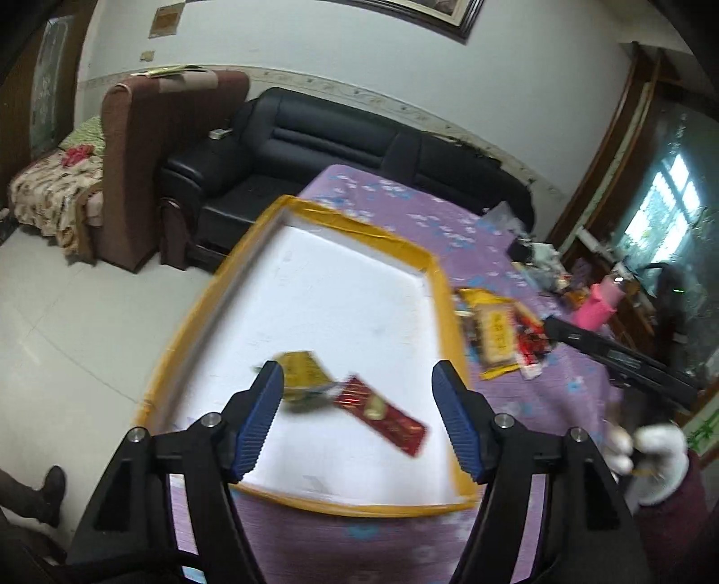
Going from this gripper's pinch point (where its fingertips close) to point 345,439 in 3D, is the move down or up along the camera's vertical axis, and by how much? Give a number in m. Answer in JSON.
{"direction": "down", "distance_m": 0.072}

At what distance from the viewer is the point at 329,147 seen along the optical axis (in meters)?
1.260

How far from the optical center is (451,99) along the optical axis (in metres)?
1.258

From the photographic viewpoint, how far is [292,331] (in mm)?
239

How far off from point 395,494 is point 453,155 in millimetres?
1561

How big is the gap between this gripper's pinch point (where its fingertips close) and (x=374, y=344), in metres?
0.137

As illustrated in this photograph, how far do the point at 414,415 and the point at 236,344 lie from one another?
0.528 feet

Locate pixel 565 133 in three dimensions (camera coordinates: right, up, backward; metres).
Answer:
(1.406, 1.096, -1.215)

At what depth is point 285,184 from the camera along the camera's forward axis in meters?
1.274

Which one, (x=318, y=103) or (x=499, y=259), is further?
(x=318, y=103)

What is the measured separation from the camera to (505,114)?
1.249 m

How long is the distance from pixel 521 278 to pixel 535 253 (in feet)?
0.451

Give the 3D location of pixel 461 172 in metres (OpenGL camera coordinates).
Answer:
(0.579, 0.683, -1.339)

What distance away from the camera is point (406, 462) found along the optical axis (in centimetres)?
18.6

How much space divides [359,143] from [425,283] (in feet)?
3.860

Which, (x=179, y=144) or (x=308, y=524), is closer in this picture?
(x=308, y=524)

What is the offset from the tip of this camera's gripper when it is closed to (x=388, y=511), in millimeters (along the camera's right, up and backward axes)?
(21, -101, -5)

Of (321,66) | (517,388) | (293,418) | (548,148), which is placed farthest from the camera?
(548,148)

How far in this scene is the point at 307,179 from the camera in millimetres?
1302

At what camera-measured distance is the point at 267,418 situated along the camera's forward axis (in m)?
0.088

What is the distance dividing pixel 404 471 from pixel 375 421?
0.048 meters

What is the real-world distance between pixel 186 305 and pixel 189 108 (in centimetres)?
89.3

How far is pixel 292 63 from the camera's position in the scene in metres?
1.163

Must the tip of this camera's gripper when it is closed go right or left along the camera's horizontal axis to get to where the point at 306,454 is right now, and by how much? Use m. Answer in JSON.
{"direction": "left", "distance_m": 0.034}

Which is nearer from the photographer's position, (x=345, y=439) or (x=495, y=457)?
(x=495, y=457)

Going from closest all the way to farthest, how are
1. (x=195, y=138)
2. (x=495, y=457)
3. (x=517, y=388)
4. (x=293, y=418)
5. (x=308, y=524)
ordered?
(x=495, y=457) → (x=308, y=524) → (x=293, y=418) → (x=517, y=388) → (x=195, y=138)

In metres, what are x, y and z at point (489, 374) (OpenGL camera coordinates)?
(0.158, -0.094, -0.295)
